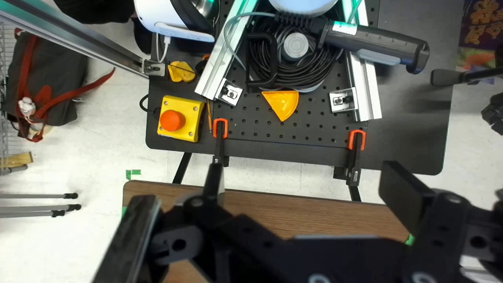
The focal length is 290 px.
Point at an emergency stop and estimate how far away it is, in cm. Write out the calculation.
Location: (181, 119)
Edge pixels: (160, 114), (200, 122)
Size in pixels = √((200 − 160)² + (122 − 114)²) = 41 px
True size ≈ 7.9 cm
Distance = focal length × true size / size in pixels = 290 × 7.9 / 41 = 55.9 cm
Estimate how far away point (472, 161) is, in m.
1.197
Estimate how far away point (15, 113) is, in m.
1.285
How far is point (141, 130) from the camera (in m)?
1.370
